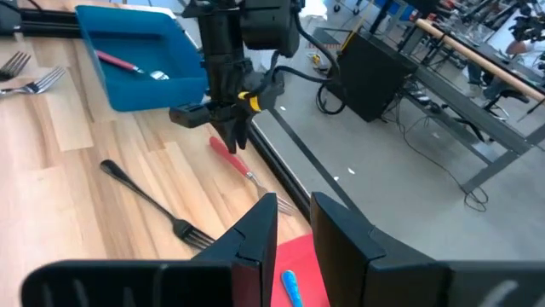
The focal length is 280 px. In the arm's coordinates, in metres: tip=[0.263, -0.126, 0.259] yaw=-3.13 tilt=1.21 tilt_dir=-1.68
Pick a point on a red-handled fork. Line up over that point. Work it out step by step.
Red-handled fork: at (286, 208)
Where the gripper would land: below the image
Gap right in the image ≈ 0.104 m
Gap up in the image ≈ 0.208 m
Image right, in the arm's axes = (cos(yaw), sin(yaw)) = (cos(-3.13), sin(-3.13)) = (-1.000, -0.012)
Image up, in the arm's axes = (-sin(yaw), cos(yaw)) = (0.012, -1.000)
Move = gap right × image right + gap up × image up = 0.104 × (-1.000, -0.012) + 0.208 × (0.012, -1.000) = (-0.102, -0.209) m
Goal = tip + move = (0.263, -0.126) + (-0.102, -0.209) = (0.161, -0.335) m
Distance to move = √((-0.102)² + (-0.209)²) = 0.233 m
Lined up already (within 0.02 m)? 0.233 ≥ 0.02, so no
